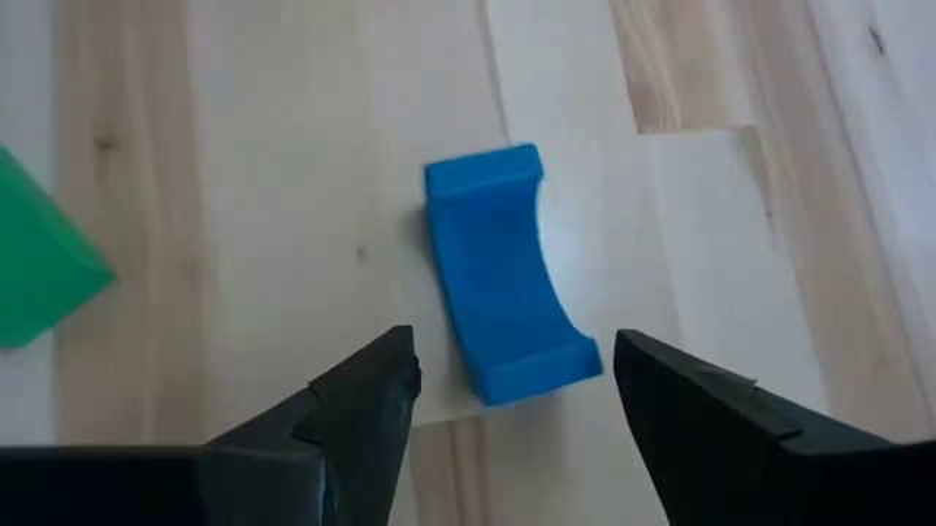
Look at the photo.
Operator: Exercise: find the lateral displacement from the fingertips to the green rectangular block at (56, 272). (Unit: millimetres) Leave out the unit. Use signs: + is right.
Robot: -115
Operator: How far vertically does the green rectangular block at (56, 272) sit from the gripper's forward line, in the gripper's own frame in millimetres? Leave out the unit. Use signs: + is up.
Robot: 13
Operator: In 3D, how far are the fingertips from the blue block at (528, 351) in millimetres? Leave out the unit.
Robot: 6
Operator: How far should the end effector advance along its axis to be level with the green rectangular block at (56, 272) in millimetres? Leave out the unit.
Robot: 14
